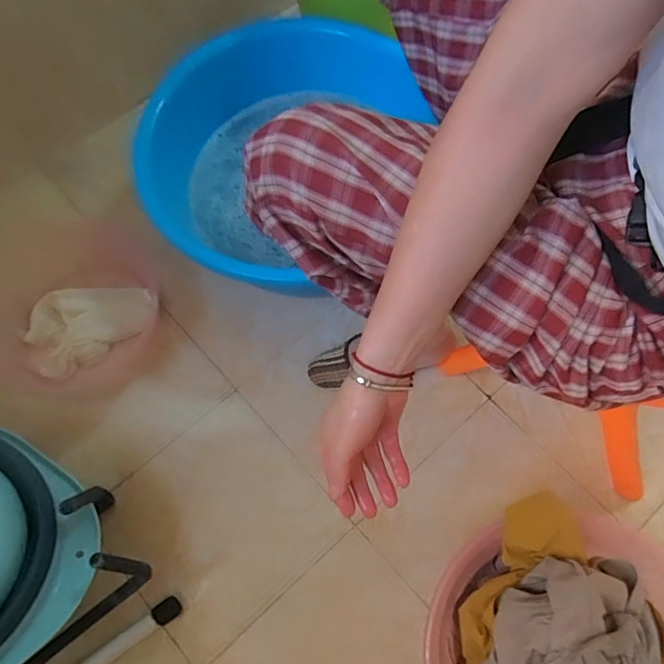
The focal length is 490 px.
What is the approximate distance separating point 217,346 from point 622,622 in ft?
2.353

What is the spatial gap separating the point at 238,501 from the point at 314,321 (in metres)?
0.327

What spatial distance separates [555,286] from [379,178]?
169 mm

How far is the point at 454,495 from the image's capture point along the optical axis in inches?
28.69

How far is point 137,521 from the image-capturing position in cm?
75.8

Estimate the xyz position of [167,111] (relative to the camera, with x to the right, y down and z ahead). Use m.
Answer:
(-0.258, -0.349, 0.868)

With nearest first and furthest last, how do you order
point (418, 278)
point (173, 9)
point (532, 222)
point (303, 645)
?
point (418, 278) → point (532, 222) → point (303, 645) → point (173, 9)

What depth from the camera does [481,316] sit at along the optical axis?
0.417 metres

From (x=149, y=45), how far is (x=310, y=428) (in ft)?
2.670

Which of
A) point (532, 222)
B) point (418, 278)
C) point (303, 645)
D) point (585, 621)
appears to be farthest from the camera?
point (303, 645)

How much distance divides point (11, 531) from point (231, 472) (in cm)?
29.4

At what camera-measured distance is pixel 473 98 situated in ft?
1.024

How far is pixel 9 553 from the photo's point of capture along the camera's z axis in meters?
0.560

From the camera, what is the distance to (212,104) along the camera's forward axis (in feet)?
2.993

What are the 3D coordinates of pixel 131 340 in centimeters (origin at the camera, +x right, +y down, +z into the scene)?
(-33.1, 1.9, 86.3)

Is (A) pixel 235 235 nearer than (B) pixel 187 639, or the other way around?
(B) pixel 187 639

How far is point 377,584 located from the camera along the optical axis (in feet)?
2.253

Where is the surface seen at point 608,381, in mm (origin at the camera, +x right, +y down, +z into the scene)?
(264, 47, 441)

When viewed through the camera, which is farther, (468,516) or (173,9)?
(173,9)

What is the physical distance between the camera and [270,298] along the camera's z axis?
2.956ft

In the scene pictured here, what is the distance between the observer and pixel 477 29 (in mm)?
553

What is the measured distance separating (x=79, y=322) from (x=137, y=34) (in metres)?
0.569

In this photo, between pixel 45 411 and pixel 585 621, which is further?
pixel 45 411
